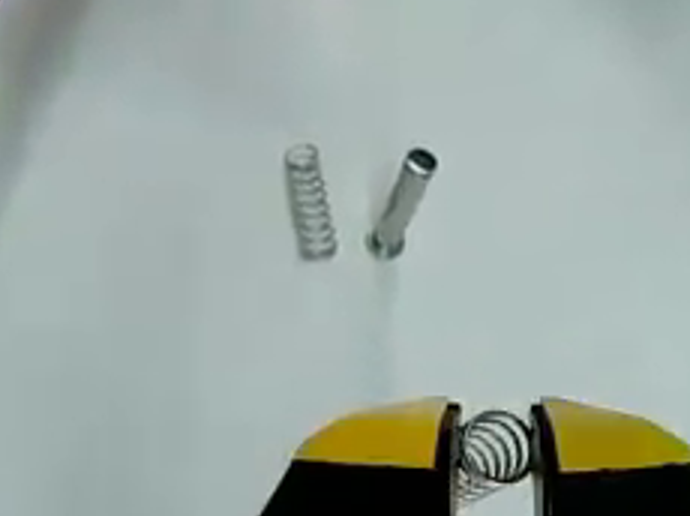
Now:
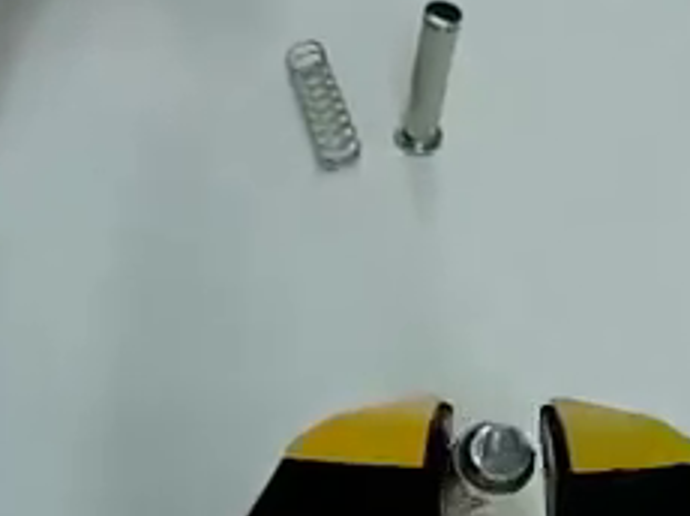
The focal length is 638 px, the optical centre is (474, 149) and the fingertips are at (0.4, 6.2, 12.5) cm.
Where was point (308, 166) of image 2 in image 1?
[292, 253]
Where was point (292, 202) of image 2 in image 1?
[274, 282]
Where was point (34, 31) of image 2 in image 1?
[65, 67]
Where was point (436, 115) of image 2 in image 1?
[403, 226]
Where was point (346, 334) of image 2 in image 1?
[306, 400]
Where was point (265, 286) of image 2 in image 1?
[245, 351]
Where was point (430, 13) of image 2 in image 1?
[410, 159]
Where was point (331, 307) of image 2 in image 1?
[296, 377]
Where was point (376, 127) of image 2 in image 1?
[352, 229]
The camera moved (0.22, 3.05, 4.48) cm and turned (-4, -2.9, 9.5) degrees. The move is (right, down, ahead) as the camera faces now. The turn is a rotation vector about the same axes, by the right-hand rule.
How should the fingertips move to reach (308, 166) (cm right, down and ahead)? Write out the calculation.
Same point in image 1: (292, 253)
Lens distortion: too large to triangulate
Depth by eye ~ 21.5 cm
Right of the camera = (x - centre x) * depth / focal length = (308 - 474) * 21.5 / 638 = -5.6 cm
Down from the camera = (y - centre y) * depth / focal length = (166 - 149) * 21.5 / 638 = 0.6 cm
From the fingertips = (right, down, depth) - fingertips = (-5.6, 0.6, 21.5) - (0.4, 6.2, 12.5) = (-6.0, -5.6, 9.0) cm
Between the fingers? no
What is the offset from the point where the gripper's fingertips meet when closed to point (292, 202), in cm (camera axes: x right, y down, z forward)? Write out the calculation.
Same point in image 1: (274, 282)
Lens distortion: too large to triangulate
Depth by eye ~ 20.3 cm
Right of the camera ~ -6.0 cm
Down from the camera ~ 1.7 cm
From the fingertips = (right, down, depth) - fingertips = (-6.0, 1.7, 20.3) - (0.4, 6.2, 12.5) = (-6.4, -4.5, 7.8) cm
Between the fingers? no
